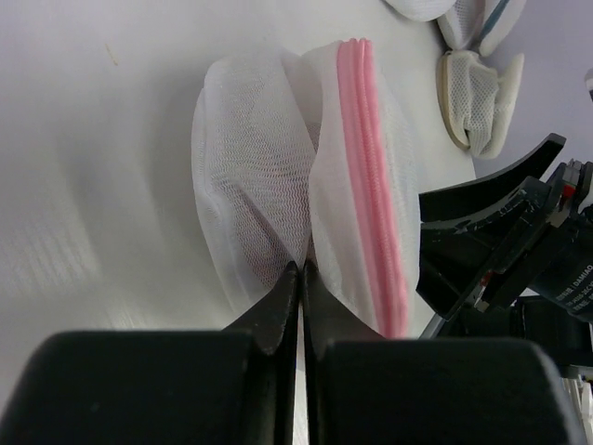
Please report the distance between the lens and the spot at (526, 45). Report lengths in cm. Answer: Around 58.7 cm.
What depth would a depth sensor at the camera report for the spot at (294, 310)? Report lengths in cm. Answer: Around 9.5 cm.
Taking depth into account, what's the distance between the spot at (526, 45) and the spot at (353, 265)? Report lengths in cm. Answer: Around 65.9 cm.
